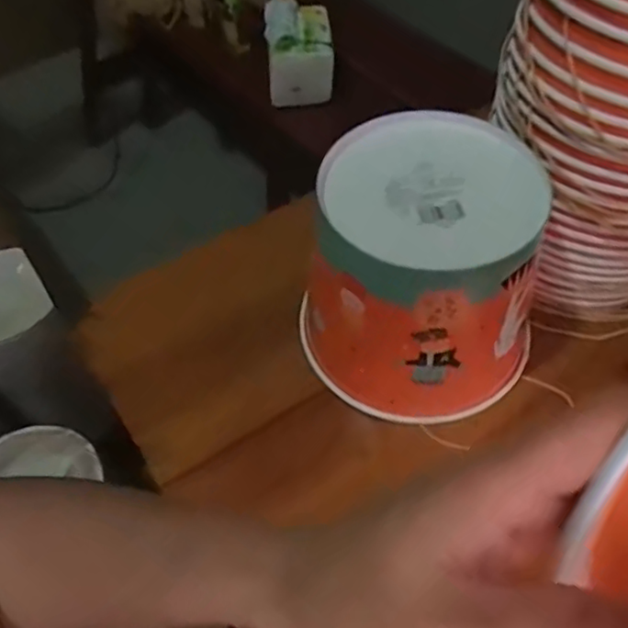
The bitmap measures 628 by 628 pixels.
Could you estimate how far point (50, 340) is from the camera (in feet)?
2.771

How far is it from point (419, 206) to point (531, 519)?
0.232 meters

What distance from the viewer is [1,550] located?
300 millimetres

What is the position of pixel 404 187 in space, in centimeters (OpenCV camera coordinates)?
(5.3, -7.4, 37.2)

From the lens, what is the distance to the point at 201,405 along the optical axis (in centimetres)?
43.1

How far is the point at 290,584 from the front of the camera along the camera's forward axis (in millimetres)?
194

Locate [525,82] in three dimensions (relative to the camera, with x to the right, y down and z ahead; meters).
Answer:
(0.128, -0.140, 0.381)

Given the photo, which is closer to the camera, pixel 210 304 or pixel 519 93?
pixel 519 93

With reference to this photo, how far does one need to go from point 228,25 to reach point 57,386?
62.7 centimetres

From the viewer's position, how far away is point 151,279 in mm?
499

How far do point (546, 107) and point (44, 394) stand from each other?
0.817m

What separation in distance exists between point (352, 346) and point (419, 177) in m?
0.110

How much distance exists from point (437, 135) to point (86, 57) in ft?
4.245

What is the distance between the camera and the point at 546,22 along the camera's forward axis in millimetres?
356

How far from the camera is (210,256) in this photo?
49.4 cm

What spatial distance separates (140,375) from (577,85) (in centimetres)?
33.2

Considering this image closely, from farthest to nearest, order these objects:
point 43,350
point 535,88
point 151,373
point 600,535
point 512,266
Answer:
point 43,350
point 151,373
point 535,88
point 512,266
point 600,535

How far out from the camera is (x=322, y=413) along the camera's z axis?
42.7cm

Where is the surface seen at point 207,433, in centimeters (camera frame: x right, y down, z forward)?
(-7.2, 8.0, 42.3)

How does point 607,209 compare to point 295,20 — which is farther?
point 295,20

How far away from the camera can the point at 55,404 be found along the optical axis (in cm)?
96.7

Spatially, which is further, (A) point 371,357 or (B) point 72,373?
(B) point 72,373

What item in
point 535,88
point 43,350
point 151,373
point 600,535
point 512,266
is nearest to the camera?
point 600,535
